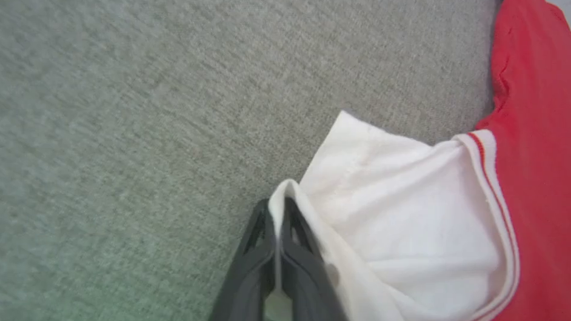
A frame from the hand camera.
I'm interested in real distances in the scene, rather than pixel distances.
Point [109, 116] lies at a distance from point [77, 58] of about 2.0 cm.
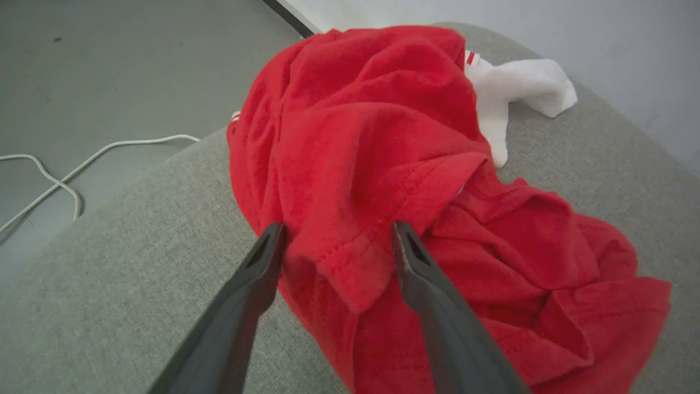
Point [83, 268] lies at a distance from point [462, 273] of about 23.0 cm.
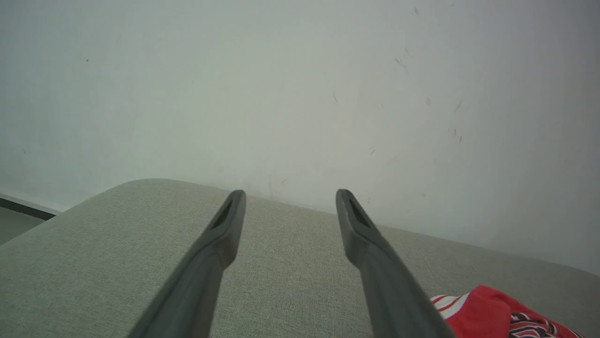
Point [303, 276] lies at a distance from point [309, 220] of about 13.5 cm.
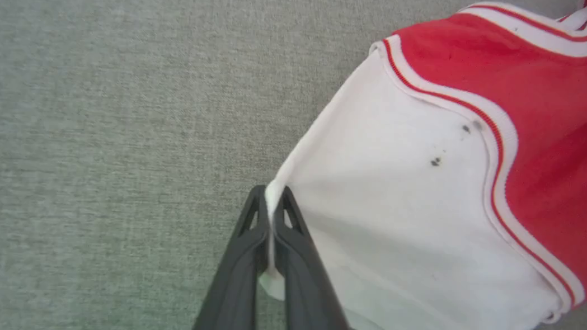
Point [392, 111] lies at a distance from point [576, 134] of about 9.2 cm.
